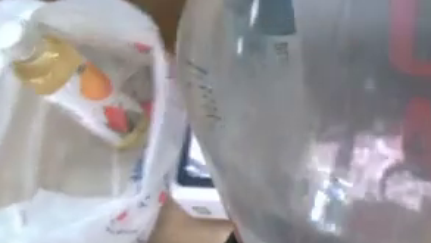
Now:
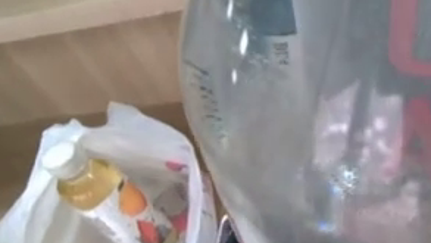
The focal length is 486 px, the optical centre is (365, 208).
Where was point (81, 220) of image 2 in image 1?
[46, 102]
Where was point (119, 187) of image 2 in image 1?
[80, 71]
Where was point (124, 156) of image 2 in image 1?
[85, 34]
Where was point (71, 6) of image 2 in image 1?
out of view
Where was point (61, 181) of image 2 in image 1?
[16, 63]
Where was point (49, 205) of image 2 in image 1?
[10, 86]
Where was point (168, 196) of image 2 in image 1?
[139, 79]
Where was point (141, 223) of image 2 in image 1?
[108, 108]
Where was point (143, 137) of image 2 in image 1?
[102, 15]
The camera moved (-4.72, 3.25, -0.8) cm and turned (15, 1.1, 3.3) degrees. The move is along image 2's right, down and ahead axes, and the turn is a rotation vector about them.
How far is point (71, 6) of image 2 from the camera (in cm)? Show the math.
Same point in image 1: out of view, so can't triangulate
Estimated depth ≈ 50.8 cm
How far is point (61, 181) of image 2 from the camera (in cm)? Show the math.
Same point in image 1: (16, 63)
Lens distortion: small
Without the rotation = (16, 63) rotated by (-15, -1.1, -3.3) degrees = (11, 213)
Shift in x = 11 − 61 = -50 px
Pixels from centre = 11 − 365 = -354 px
Depth = (focal length × move right − pixels from centre × move ahead) ÷ shift = (486 × (-4.72) − (-354) × (-0.8)) ÷ (-50) = (-2293.92 − 283.2) ÷ (-50) = -2577.12 ÷ (-50) = 51.5 cm
